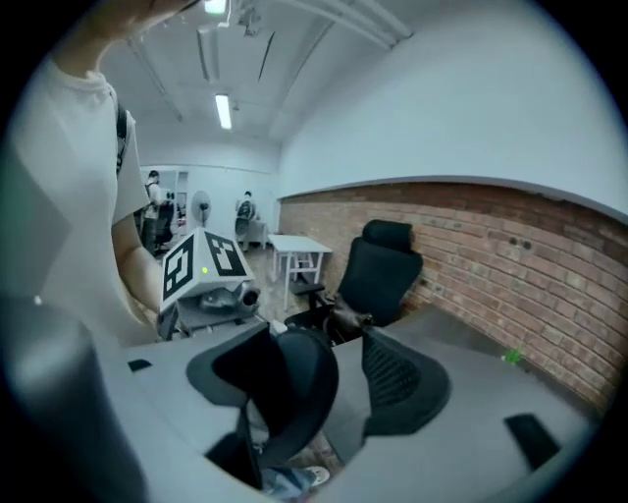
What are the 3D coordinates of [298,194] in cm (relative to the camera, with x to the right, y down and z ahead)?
(-28.7, -99.9, 239.9)

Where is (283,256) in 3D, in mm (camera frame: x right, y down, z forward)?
(-564, 70, 2516)

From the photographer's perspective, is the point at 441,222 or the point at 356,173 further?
the point at 356,173

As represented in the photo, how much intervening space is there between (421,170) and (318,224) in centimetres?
141.3

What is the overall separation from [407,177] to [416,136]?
252 millimetres

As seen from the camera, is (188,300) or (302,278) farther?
(302,278)

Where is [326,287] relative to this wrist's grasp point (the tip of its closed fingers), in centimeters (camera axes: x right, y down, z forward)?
(13.2, 35.5, 160.8)

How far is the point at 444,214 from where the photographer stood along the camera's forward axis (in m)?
0.63

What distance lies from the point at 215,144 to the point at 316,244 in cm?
411.1

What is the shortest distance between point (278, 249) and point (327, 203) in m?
0.82

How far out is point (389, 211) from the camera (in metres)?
0.97

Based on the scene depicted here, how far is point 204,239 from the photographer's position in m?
0.12

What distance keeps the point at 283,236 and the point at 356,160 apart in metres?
1.36

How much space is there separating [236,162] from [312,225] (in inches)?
127.71

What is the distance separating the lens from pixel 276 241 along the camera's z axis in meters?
1.69

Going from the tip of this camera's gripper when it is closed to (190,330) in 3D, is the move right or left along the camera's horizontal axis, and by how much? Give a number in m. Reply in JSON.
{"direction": "left", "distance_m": 0.092}

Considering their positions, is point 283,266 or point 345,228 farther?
point 283,266

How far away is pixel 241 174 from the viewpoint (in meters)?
3.54

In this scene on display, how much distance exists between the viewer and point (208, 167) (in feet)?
10.25

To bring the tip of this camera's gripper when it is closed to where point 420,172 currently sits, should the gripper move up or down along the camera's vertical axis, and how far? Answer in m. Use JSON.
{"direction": "up", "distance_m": 0.476}

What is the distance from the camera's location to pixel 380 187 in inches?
40.49

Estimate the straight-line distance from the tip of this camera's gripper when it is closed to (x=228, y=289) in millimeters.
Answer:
90

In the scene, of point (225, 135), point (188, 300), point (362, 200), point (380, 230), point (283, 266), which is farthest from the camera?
point (225, 135)

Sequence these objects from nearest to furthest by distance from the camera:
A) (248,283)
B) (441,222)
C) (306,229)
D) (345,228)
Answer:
(248,283) < (441,222) < (345,228) < (306,229)

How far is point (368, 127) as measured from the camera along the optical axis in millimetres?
917

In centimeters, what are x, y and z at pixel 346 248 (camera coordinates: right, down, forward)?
(29.9, -4.6, 139.8)

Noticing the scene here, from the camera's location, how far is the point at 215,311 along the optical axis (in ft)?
0.38
